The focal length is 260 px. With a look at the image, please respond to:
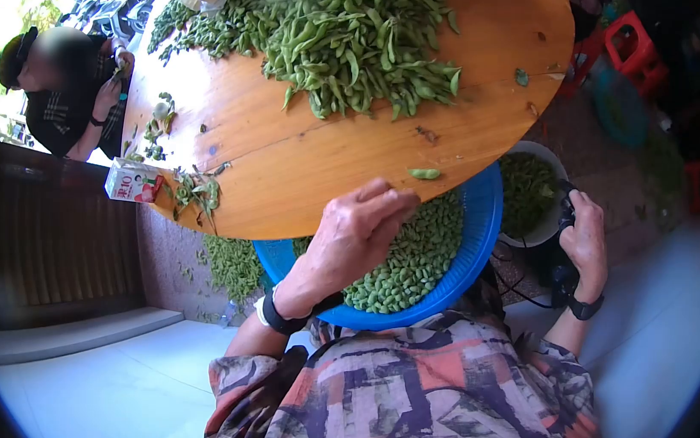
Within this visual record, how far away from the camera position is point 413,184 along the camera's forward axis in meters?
0.310

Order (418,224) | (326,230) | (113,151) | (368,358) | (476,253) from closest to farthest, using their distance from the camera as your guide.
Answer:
(326,230) → (368,358) → (476,253) → (418,224) → (113,151)

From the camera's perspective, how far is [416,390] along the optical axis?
22.1cm

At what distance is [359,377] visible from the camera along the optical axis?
0.818 ft

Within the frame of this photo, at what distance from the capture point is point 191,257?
1279 mm

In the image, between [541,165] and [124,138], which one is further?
[541,165]

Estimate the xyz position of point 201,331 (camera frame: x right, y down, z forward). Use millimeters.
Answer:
(-777, 619, 1142)

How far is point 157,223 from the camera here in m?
1.374

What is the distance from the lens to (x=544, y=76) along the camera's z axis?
0.845ft

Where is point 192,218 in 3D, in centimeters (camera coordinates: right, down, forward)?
(-26.1, 0.5, 37.9)

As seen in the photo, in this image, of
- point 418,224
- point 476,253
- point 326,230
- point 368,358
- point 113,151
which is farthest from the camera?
point 113,151

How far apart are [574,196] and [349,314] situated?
0.389 m

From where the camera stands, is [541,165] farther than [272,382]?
Yes

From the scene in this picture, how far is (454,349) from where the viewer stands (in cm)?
25.7

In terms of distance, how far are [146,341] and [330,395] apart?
1.237 meters

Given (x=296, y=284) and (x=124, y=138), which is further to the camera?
(x=124, y=138)

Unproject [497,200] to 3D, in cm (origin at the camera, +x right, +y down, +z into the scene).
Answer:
(20.7, -2.2, 32.5)

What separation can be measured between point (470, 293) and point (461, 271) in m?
0.076

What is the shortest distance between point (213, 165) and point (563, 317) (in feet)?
1.971

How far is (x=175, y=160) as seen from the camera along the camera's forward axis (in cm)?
39.5

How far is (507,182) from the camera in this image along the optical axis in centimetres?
72.1

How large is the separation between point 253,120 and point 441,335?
39.3cm

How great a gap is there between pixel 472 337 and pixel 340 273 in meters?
0.175
